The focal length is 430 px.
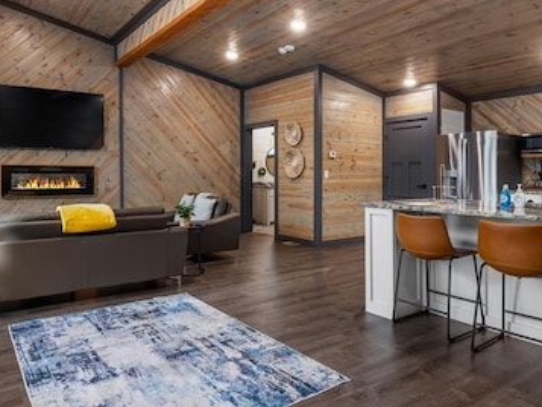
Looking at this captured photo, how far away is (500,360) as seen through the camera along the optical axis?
2869 millimetres

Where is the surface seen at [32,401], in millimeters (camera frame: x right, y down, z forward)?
(-1260, 1039, 2282)

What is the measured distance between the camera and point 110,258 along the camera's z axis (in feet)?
13.4

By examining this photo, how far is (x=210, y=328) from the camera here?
332cm

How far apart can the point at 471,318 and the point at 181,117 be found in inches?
228

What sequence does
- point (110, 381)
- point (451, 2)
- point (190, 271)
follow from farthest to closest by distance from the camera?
point (190, 271) > point (451, 2) > point (110, 381)

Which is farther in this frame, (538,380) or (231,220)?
(231,220)

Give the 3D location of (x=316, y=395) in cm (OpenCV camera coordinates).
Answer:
(24, 102, 237)

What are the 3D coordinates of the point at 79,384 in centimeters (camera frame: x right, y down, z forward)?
(-109, 103, 246)

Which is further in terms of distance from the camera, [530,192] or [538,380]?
[530,192]

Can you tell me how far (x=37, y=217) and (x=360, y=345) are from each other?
295cm

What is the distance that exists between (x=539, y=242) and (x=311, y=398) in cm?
160

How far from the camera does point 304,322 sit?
3491 millimetres

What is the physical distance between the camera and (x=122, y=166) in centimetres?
711

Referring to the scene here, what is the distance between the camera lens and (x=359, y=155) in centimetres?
749

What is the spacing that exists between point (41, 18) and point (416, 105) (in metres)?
6.13

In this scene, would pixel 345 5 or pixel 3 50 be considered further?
pixel 3 50

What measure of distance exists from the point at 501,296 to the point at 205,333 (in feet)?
7.26

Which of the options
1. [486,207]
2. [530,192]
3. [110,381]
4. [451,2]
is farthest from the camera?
[530,192]

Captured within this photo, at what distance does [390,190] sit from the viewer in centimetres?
776

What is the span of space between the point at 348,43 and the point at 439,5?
5.15 feet

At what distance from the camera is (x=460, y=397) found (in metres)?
2.39

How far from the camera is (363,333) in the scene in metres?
3.29
